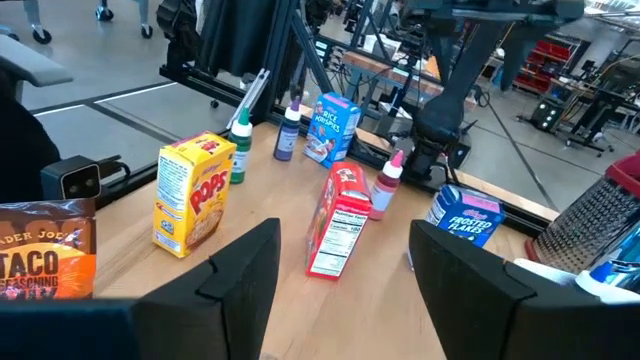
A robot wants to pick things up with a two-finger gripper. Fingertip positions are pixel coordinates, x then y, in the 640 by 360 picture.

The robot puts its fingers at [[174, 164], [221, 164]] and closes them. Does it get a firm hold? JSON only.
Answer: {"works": false, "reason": "finger_hits_object"}

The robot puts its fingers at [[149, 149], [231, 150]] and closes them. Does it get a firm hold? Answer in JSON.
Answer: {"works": false, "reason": "slips"}

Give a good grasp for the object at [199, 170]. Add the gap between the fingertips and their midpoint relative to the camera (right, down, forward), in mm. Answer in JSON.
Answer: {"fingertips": [[151, 171], [238, 165]], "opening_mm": 90, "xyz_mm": [-126, -10, 340]}

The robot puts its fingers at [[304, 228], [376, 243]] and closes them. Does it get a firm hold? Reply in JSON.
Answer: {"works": false, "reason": "misses"}

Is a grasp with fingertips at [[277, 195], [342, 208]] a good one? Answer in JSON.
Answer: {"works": false, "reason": "finger_hits_object"}

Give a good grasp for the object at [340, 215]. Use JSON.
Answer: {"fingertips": [[311, 190], [374, 204]]}

